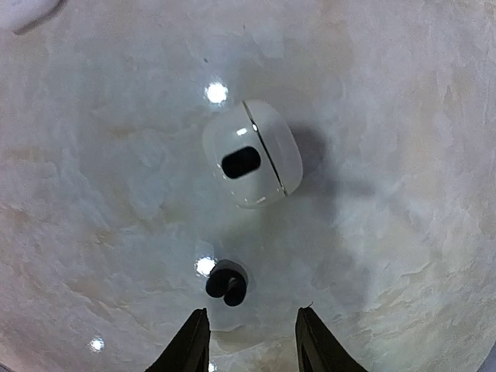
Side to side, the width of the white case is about 44 millimeters.
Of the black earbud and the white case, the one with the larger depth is the black earbud.
